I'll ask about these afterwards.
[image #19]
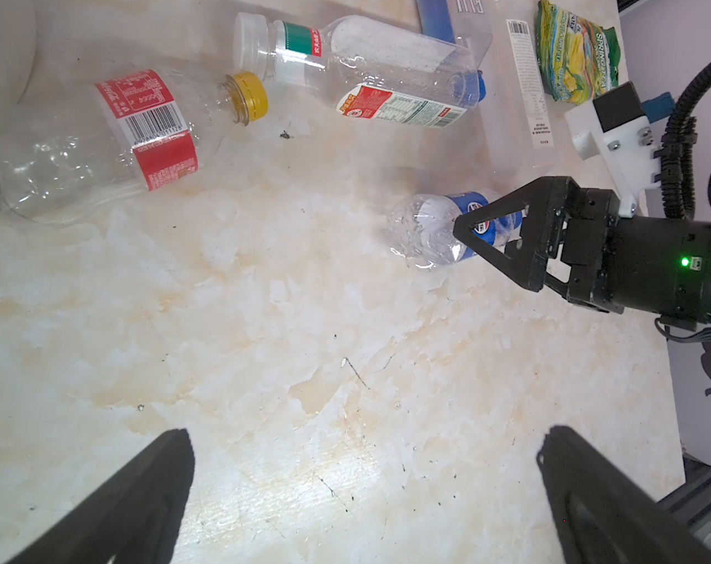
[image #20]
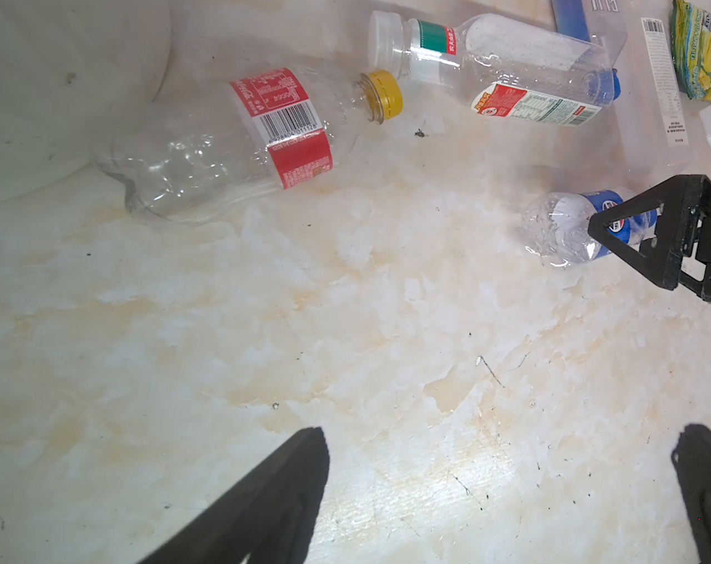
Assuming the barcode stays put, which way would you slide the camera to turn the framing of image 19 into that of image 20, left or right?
left
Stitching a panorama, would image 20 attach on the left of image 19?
yes
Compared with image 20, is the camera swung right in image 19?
yes
